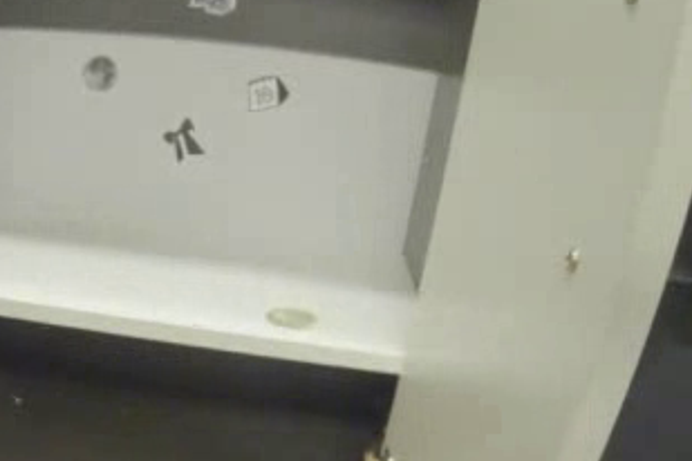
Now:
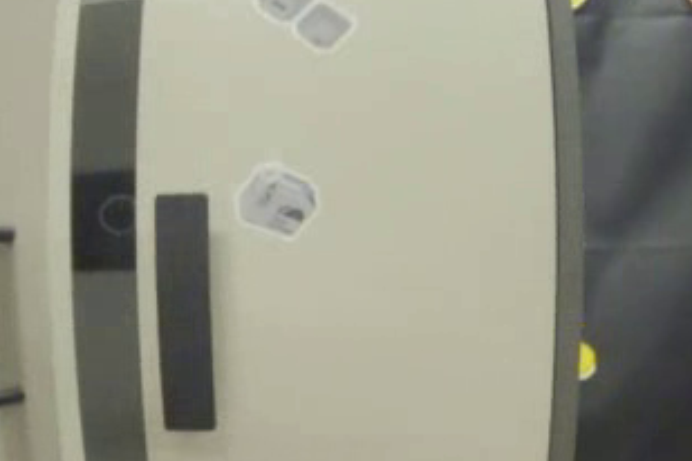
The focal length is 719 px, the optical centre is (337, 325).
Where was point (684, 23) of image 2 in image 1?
out of view
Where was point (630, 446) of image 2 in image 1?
hidden
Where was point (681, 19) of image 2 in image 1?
out of view
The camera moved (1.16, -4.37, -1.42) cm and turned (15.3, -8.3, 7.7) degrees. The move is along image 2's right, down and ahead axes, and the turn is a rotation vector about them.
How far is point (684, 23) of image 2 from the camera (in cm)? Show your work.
Same point in image 1: out of view, so can't triangulate
Depth: about 89.8 cm
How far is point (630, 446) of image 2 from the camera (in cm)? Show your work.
Same point in image 1: hidden, so can't triangulate
Depth: about 97.4 cm
